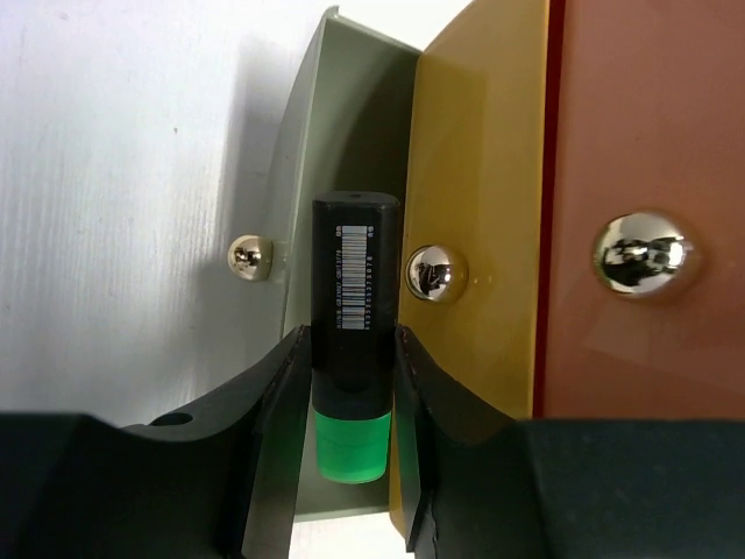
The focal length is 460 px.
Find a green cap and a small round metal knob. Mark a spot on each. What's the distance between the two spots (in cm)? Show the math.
Green cap: at (350, 447), depth ≈ 14.7 cm
Small round metal knob: at (435, 268), depth ≈ 16.0 cm
Offset in the image plane ≈ 6.5 cm
Depth offset = 16.0 − 14.7 = 1.3 cm
Distance = √(offset in the image plane² + depth offset²) = √(6.5² + 1.3²) = 6.6 cm
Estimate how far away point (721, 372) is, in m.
0.09
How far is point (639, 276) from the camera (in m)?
0.10
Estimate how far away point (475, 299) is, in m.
0.16
